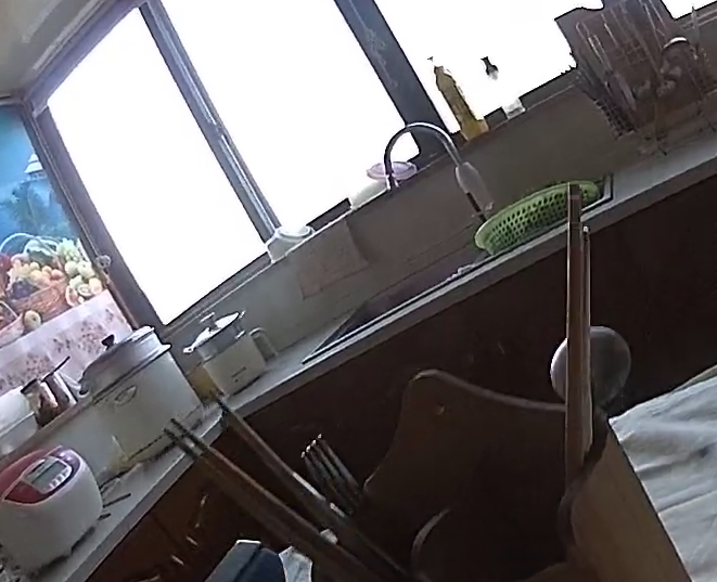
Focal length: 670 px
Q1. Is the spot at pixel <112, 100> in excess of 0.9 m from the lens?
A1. Yes.

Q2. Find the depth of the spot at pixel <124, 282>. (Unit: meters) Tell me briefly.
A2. Estimated at 2.34 m.

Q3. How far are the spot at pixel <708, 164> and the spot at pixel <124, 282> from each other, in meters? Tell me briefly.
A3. Around 1.96 m, point to point.

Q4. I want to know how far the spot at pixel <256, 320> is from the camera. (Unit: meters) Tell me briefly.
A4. It's roughly 2.05 m from the lens.

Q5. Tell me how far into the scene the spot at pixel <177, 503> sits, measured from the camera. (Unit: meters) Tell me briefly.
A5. It's 1.33 m away.

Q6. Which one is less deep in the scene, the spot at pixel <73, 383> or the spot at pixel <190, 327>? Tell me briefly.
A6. the spot at pixel <73, 383>

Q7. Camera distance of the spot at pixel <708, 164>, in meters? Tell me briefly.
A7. Its depth is about 1.04 m.

